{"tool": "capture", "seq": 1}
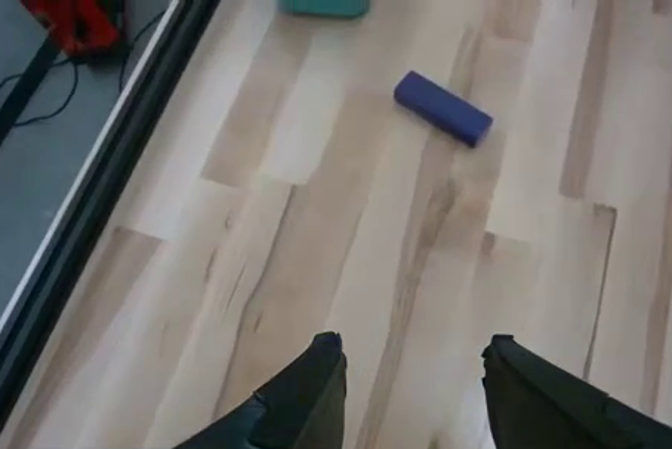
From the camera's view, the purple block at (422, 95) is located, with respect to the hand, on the right.
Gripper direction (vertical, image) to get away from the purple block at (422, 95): down.
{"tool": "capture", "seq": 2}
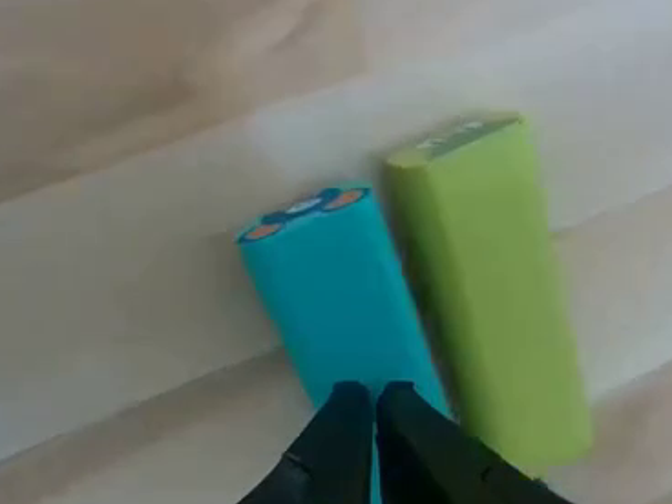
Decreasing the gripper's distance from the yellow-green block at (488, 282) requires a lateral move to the right.
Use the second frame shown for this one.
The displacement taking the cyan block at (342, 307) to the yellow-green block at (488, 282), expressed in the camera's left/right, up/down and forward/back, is 28 mm right, 5 mm up and 9 mm forward.
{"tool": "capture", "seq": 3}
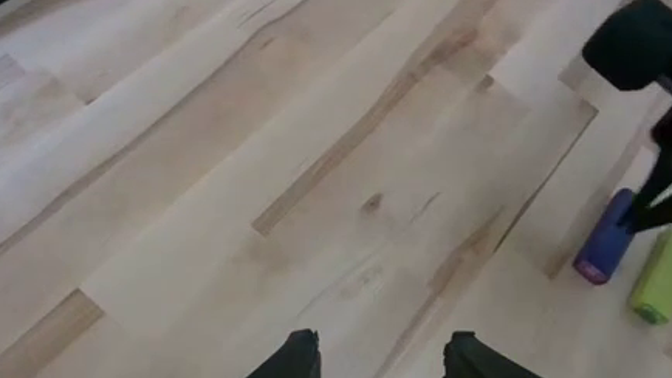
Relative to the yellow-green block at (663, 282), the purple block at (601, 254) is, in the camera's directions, 44 mm left, 19 mm up and 2 mm back.
